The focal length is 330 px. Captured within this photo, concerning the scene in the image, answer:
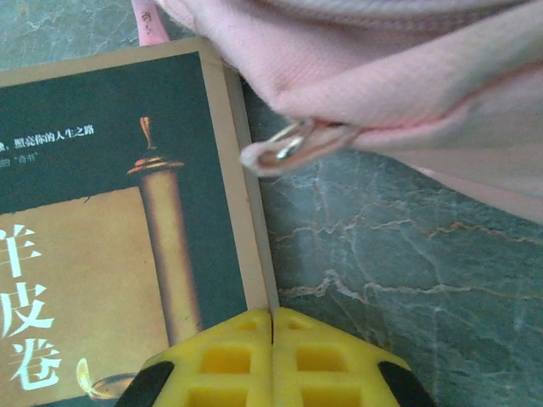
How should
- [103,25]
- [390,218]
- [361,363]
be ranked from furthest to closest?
[103,25] → [390,218] → [361,363]

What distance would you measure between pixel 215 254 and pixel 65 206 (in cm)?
4.9

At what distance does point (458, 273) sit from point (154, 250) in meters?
0.083

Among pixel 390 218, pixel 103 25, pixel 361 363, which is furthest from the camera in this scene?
pixel 103 25

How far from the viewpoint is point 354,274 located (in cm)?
9.5

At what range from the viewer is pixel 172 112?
10.2 centimetres

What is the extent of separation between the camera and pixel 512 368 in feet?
0.245

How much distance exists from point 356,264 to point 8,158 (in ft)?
0.361

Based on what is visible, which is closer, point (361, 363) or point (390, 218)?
point (361, 363)

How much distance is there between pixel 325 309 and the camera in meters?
0.098

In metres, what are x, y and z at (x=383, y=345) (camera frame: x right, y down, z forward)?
(0.029, 0.039, 0.089)

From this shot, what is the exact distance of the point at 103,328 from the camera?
9.8 cm

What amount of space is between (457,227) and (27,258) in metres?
0.122

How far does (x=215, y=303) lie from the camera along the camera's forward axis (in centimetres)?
9.7

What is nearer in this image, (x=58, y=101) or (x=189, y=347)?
(x=189, y=347)

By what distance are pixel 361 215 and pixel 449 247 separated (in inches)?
0.94

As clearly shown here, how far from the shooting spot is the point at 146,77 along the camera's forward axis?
103 millimetres

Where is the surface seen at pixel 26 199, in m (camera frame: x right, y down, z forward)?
(-0.076, 0.000, 0.100)

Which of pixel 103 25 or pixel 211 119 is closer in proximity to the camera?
pixel 211 119

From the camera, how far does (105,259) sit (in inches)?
3.90

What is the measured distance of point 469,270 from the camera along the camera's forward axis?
0.080 m

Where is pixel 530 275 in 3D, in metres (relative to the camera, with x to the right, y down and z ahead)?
(0.058, 0.017, 0.074)

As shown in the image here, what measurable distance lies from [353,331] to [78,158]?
9.7cm
